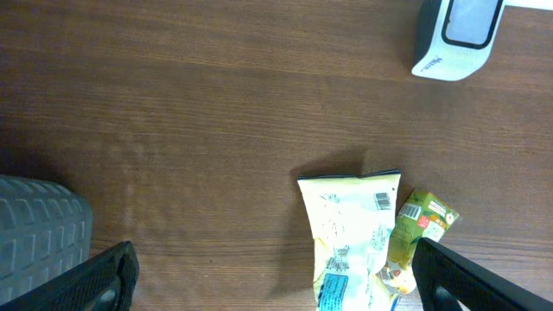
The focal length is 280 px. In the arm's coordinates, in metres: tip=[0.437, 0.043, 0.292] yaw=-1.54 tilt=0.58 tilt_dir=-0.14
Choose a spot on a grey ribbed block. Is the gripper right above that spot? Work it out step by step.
Grey ribbed block: at (45, 212)
Going straight down, the gripper lands at: (252, 204)
Gap right in the image ~ -0.203 m
Gap up in the image ~ -0.005 m
Image right, in the arm's axes = (cos(yaw), sin(yaw)) = (cos(-1.54), sin(-1.54)) = (0.031, -1.000)
Image up, in the arm's axes = (-sin(yaw), cos(yaw)) = (1.000, 0.031)
Move = gap right * image right + gap up * image up = -0.203 * (0.031, -1.000) + (-0.005) * (1.000, 0.031) = (-0.011, 0.203) m
Target = tip + move = (0.437, 0.043) + (-0.011, 0.203) = (0.426, 0.246) m
Distance to move = sqrt((-0.011)**2 + 0.203**2) = 0.203 m
Lined up (within 0.02 m)? 0.203 >= 0.02, so no
